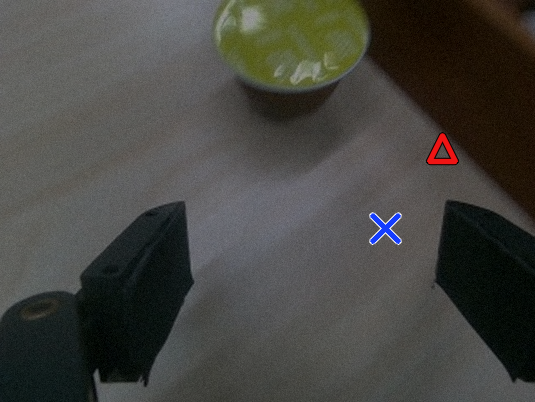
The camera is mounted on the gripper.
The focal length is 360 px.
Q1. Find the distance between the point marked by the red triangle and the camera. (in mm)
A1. 153

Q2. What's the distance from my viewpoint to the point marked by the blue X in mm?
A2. 140

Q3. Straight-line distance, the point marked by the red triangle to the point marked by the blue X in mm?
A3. 46

